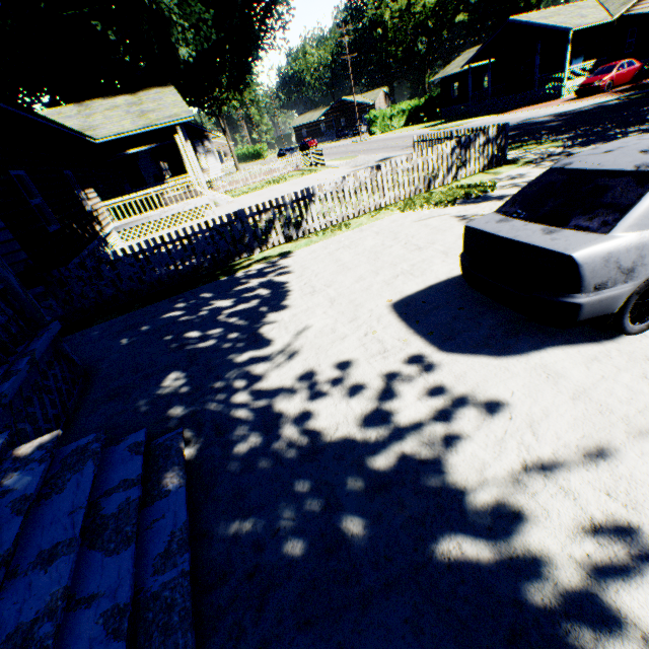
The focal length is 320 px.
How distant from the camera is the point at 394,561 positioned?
2236 millimetres

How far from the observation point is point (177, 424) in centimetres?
396

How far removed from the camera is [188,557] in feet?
7.93

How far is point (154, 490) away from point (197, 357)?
248 centimetres

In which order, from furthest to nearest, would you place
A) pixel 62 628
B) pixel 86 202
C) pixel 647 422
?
pixel 86 202, pixel 647 422, pixel 62 628

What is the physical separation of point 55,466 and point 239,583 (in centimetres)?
205

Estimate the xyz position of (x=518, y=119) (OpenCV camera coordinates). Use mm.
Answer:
(13259, -14021, 22156)

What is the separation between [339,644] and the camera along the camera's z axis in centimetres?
195

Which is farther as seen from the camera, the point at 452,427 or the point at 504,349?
the point at 504,349

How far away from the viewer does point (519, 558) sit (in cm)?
209

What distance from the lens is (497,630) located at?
1.84 m

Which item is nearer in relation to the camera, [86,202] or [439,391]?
[439,391]

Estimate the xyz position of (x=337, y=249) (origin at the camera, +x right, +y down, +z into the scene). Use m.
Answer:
(0.32, -1.85, 8.07)

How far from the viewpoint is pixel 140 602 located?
7.32ft

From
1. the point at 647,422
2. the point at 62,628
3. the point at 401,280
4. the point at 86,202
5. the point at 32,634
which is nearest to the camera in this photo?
the point at 32,634

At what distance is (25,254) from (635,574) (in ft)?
34.3

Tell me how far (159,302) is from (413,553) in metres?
7.57

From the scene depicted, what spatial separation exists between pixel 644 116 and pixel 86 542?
20.6 m

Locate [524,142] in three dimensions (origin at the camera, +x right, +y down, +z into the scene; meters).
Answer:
(8.53, -7.75, 13.82)

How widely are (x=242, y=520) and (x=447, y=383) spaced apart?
2379 millimetres

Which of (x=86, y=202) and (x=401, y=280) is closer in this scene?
(x=401, y=280)

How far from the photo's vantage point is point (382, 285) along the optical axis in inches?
230

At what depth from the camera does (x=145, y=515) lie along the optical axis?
2.80 m
